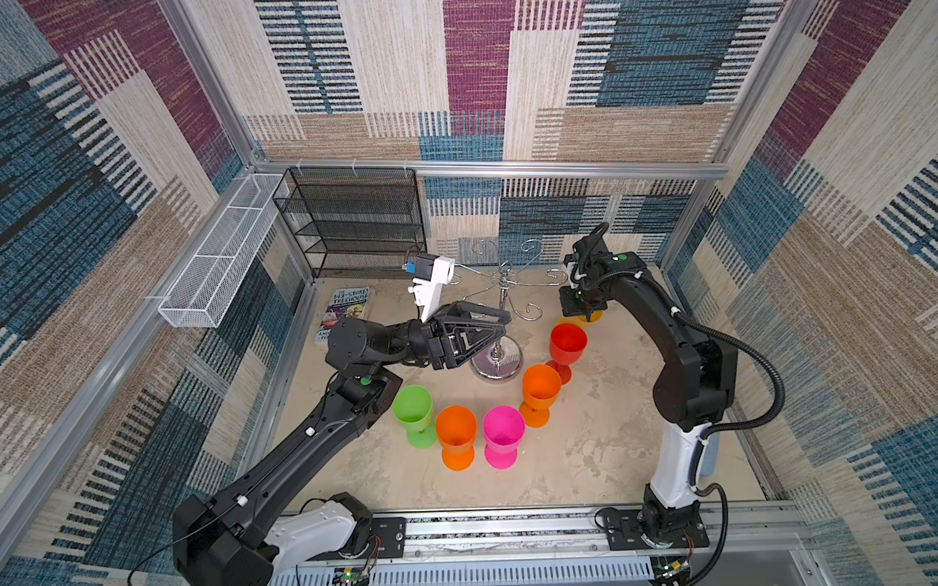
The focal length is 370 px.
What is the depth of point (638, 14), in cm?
73.3
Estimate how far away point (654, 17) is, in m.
0.739
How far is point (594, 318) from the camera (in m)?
0.927
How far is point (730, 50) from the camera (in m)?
0.793
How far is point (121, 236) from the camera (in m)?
0.602
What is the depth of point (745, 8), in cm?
73.5
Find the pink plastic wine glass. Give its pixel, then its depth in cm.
(502, 430), 79.7 cm
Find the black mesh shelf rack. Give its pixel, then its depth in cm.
(368, 222), 112.4 cm
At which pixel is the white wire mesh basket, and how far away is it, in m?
(196, 298), 0.711 m
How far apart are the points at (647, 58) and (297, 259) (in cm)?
108.7
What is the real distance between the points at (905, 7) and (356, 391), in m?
0.993
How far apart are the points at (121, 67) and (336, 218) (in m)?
0.551
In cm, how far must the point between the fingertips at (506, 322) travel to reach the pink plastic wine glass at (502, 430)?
39.0
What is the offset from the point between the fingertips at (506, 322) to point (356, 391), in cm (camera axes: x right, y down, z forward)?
-20.5, 9.7, 1.6
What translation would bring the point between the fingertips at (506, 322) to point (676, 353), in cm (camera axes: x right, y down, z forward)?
24.1, 4.5, 2.2
